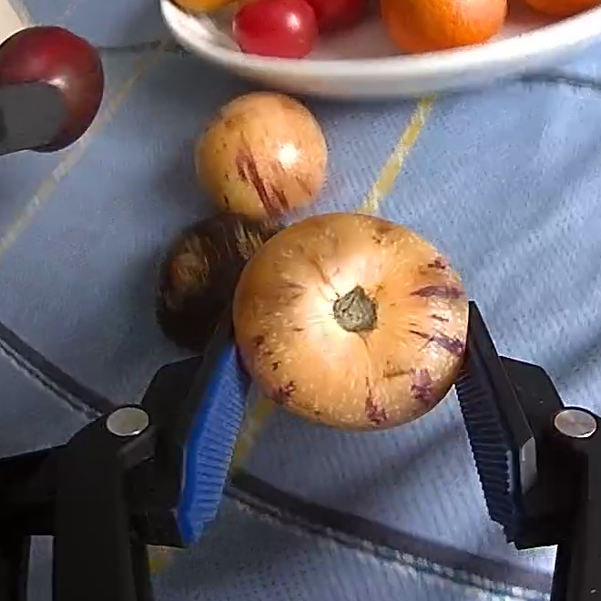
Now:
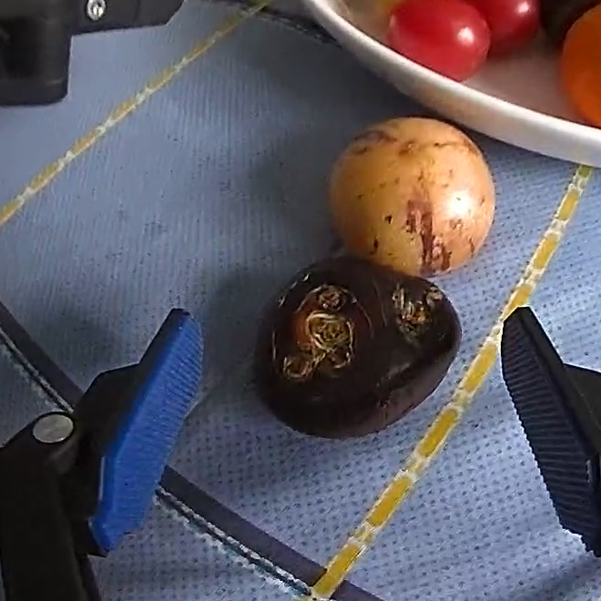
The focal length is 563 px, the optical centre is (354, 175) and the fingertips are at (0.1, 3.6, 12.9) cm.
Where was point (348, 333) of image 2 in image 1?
[205, 265]
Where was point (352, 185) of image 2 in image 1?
[204, 159]
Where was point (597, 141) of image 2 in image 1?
[414, 70]
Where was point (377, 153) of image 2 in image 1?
[213, 129]
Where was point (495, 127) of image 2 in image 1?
[329, 86]
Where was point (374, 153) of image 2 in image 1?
[211, 130]
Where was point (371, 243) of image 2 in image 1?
[223, 200]
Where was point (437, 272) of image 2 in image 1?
[280, 211]
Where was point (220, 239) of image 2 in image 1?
[141, 231]
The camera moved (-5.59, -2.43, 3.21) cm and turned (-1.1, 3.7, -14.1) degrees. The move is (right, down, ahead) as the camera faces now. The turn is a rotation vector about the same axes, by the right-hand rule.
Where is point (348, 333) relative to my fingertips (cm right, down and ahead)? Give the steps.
Match in image 1: (205, 265)
Lens distortion: small
Corrected for the turn = (205, 265) rotated by (1.1, -3.7, 14.1) degrees = (150, 212)
Parallax in x = 150 - 348 = -198 px
Pixels from centre = 150 - 354 = -204 px
Depth = (focal length × move right - pixels from centre × move ahead) / parallax = (563 × (-5.59) - (-204) × 3.21) / (-198) = (-3147.17 - (-654.84)) / (-198) = -2492.33 / (-198) = 12.6 cm
Right of the camera = (x - centre x) × depth / focal length = (348 - 354) × 12.6 / 563 = -0.1 cm
Down from the camera = (y - centre y) × depth / focal length = (333 - 175) × 12.6 / 563 = 3.5 cm
From the fingertips = (right, down, depth) - fingertips = (-0.1, 3.5, 12.6) - (0.1, 3.6, 12.9) = (-0.2, -0.1, -0.3) cm
Between the fingers? yes
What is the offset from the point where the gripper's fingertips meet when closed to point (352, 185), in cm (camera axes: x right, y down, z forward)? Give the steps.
Match in image 1: (204, 159)
Lens distortion: small
Corrected for the turn = (204, 159) rotated by (1.1, -3.7, 14.1) degrees = (174, 107)
Parallax in x = 174 - 352 = -178 px
Pixels from centre = 174 - 354 = -180 px
Depth = (focal length × move right - pixels from centre × move ahead) / parallax = (563 × (-5.59) - (-180) × 3.21) / (-178) = (-3147.17 - (-577.8)) / (-178) = -2569.37 / (-178) = 14.4 cm
Right of the camera = (x - centre x) × depth / focal length = (352 - 354) × 14.4 / 563 = -0.1 cm
Down from the camera = (y - centre y) × depth / focal length = (185 - 175) × 14.4 / 563 = 0.3 cm
From the fingertips = (right, down, depth) - fingertips = (-0.1, 0.3, 14.4) - (0.1, 3.6, 12.9) = (-0.2, -3.3, 1.5) cm
Between the fingers? no
